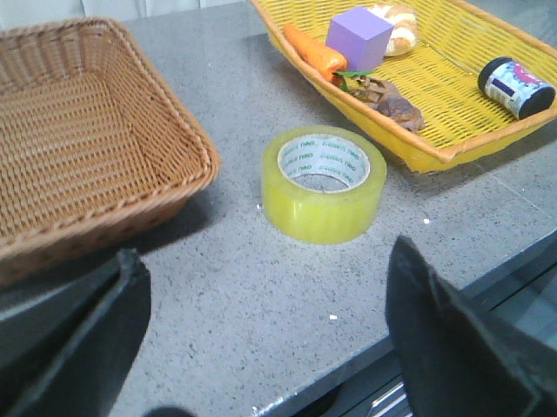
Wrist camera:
### How wide is the tape where the fingers would close on it?
a) 101 mm
b) 53 mm
a) 101 mm

### How far from the brown wicker basket located at (105, 155) is the bread roll located at (401, 16)?
a) 432 mm
b) 107 mm
c) 215 mm
d) 53 mm
a) 432 mm

### What's the distance to the bread roll from the camera position?
a) 331 mm
b) 593 mm
c) 185 mm
b) 593 mm

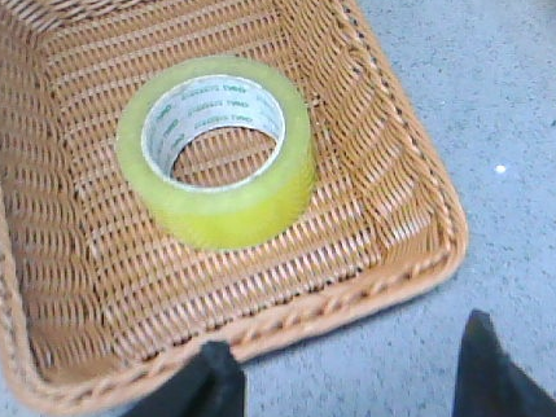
### How far from the tape located at (206, 93) is the brown wicker basket located at (105, 303)?
a) 267 mm
b) 139 mm
b) 139 mm

### What's the distance to the tape from the camera position?
a) 184 mm
b) 267 mm
c) 388 mm
c) 388 mm

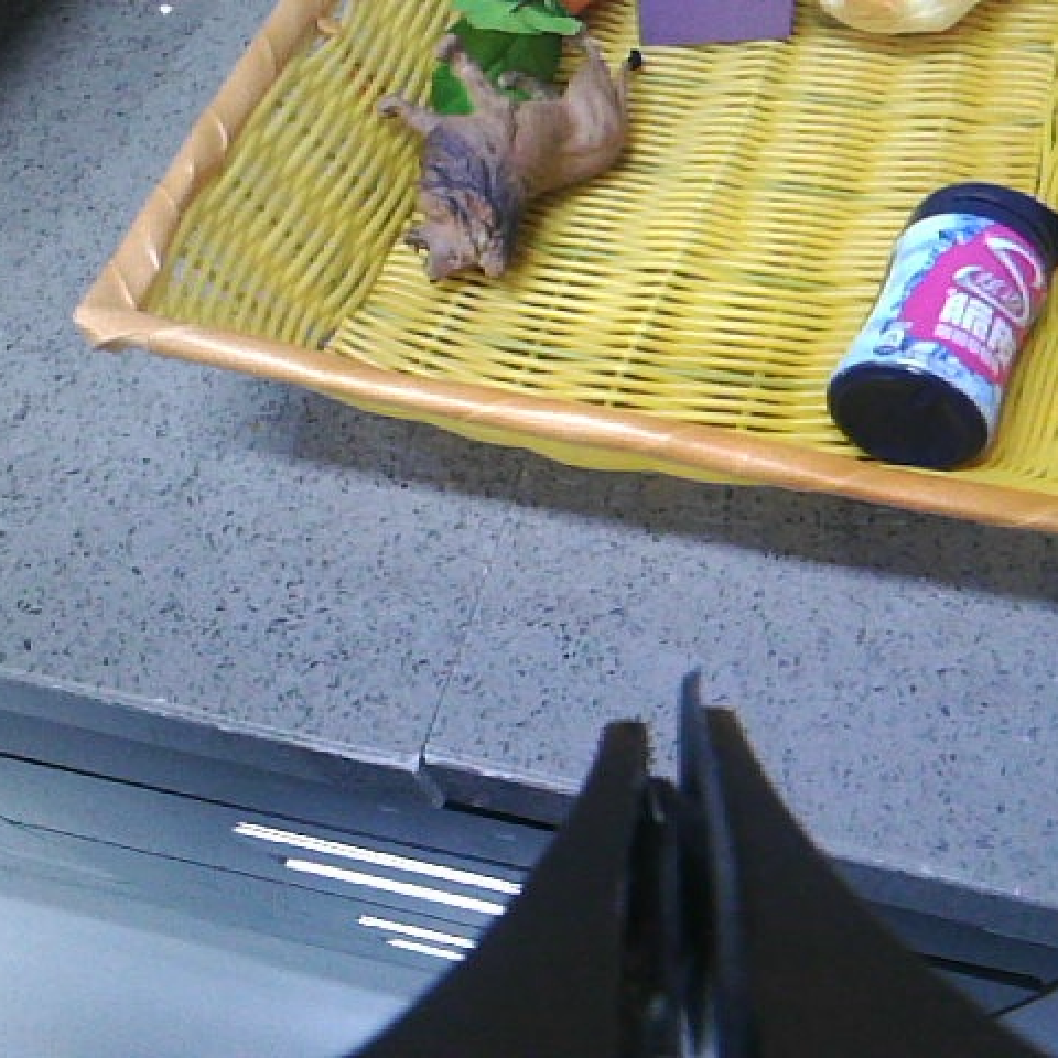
### How far from the pink label located at (975, 303) is the ginger-like root located at (510, 153)?
a) 1175 mm
b) 159 mm
c) 603 mm
d) 310 mm
b) 159 mm

### What's the distance to the ginger-like root located at (510, 153) from the camera position?
a) 359 mm
b) 1126 mm
c) 636 mm
d) 1994 mm
a) 359 mm

